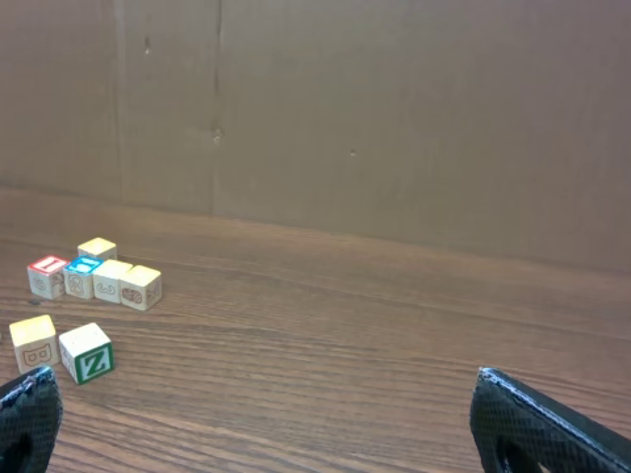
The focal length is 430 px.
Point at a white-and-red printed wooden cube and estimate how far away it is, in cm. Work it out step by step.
Location: (46, 276)
Edge pixels: (44, 297), (48, 256)
Size in pixels = sqrt((48 - 44)^2 + (297 - 256)^2) = 41 px
Real size ≈ 4.1 cm
Distance = focal length * real size / size in pixels = 430 * 4.1 / 41 = 43.0 cm
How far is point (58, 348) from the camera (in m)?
0.35
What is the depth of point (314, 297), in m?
0.47
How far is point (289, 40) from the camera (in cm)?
53.6
